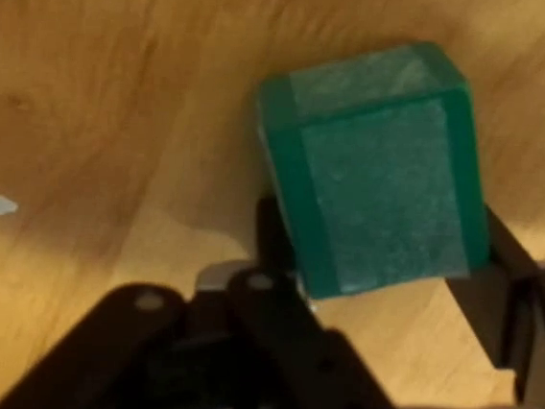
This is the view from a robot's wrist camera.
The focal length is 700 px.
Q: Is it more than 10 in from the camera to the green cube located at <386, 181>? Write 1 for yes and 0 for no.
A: 0
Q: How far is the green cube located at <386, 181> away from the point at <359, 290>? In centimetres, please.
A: About 2.4 cm
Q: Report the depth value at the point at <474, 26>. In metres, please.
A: About 0.151 m
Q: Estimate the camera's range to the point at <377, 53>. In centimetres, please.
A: About 14.6 cm
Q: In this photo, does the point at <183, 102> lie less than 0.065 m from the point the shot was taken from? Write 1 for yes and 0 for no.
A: 0
